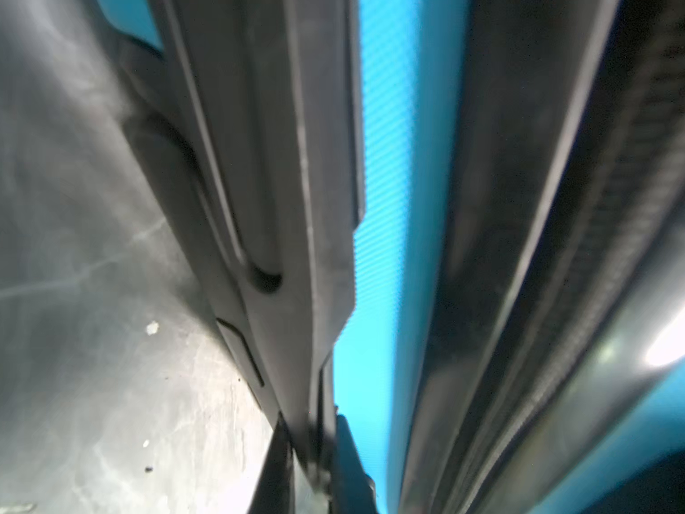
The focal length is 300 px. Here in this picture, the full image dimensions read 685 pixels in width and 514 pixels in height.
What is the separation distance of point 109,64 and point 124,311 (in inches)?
2.55

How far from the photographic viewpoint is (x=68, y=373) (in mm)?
74

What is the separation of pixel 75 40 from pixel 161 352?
0.087m

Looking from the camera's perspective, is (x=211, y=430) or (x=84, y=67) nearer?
(x=84, y=67)

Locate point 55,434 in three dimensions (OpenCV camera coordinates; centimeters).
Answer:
(-7.6, 4.4, 7.2)

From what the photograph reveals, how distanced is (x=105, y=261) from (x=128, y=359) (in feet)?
0.102

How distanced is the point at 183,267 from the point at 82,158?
1.77 inches

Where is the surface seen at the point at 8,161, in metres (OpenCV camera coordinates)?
(-0.072, -0.019, 0.059)

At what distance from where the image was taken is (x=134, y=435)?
0.313 feet

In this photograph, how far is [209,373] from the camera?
0.127m

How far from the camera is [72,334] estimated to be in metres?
0.074

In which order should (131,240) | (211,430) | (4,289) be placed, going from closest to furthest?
(4,289), (131,240), (211,430)

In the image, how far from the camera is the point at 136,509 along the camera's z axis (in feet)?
0.325

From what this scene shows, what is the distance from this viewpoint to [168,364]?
10.5 centimetres

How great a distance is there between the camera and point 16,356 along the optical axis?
6.3 centimetres

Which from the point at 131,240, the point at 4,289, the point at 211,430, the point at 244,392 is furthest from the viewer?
the point at 244,392

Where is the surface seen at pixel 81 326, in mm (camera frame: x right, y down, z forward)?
(-71, 18, 76)

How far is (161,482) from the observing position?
10.8 cm

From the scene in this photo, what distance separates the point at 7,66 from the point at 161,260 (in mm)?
56

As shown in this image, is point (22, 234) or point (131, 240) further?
point (131, 240)

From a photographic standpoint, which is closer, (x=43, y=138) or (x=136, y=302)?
(x=43, y=138)

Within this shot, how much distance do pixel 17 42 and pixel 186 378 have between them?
0.104 m

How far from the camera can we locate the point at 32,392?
0.067 meters
